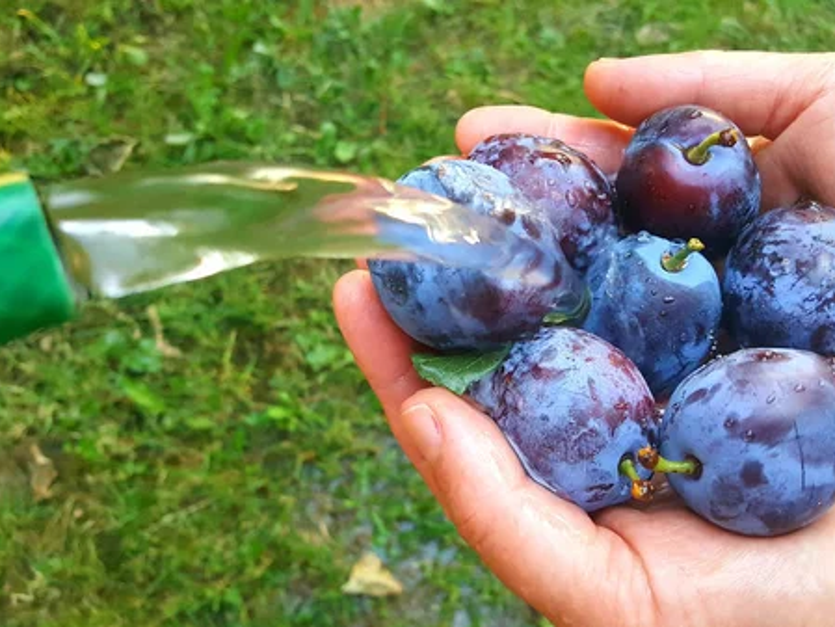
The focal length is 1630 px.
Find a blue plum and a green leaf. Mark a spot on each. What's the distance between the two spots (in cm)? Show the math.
Blue plum: at (477, 289), depth ≈ 33.2 cm
Green leaf: at (458, 367), depth ≈ 34.5 cm
Gap in the image plane ≈ 1.7 cm
Depth gap = 34.5 - 33.2 = 1.3 cm
Straight-line distance = √(gap in the image plane² + depth gap²) = √(1.7² + 1.3²) = 2.1 cm
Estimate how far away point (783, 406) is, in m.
0.317
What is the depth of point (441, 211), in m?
0.336
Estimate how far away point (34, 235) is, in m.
0.267
